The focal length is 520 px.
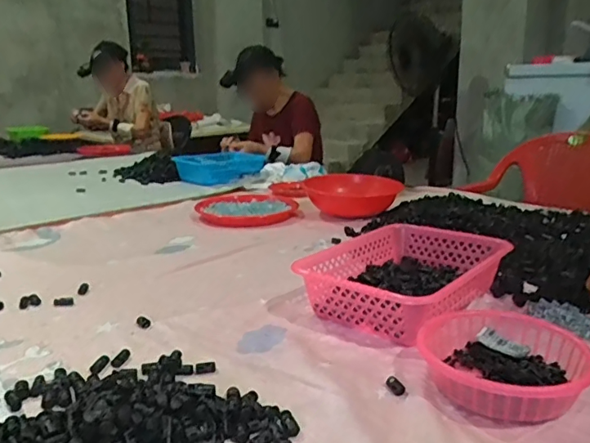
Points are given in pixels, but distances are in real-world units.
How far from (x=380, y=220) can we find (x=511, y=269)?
340 millimetres

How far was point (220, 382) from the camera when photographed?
0.57 meters

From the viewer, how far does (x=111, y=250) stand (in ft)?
3.31

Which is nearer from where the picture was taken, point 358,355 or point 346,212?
point 358,355

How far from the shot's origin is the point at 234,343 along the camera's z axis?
646mm

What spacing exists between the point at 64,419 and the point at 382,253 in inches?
21.28

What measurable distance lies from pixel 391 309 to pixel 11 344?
18.62 inches

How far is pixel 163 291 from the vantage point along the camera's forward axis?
32.16 inches

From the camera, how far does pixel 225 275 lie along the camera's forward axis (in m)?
0.88

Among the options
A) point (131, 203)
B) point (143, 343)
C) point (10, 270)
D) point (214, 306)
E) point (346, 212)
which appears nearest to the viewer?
point (143, 343)

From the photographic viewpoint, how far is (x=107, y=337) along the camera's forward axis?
671 mm

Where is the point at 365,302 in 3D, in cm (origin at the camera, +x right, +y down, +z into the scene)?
(8.7, 9.9, 63.8)

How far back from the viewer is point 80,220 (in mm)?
1164

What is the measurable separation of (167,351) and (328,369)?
0.19 m

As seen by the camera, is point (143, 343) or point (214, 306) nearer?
point (143, 343)

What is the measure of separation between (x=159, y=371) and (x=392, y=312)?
0.900 feet

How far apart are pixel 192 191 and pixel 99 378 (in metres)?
0.99

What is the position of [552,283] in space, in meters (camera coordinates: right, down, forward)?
(0.392, 0.094, 0.793)

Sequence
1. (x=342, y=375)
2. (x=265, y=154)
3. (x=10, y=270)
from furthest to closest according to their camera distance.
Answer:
(x=265, y=154), (x=10, y=270), (x=342, y=375)

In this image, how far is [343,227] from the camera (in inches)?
42.80

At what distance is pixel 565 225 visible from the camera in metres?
1.01

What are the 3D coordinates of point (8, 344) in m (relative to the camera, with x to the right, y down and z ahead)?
(-0.358, 0.154, 0.651)

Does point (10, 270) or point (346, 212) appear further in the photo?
point (346, 212)
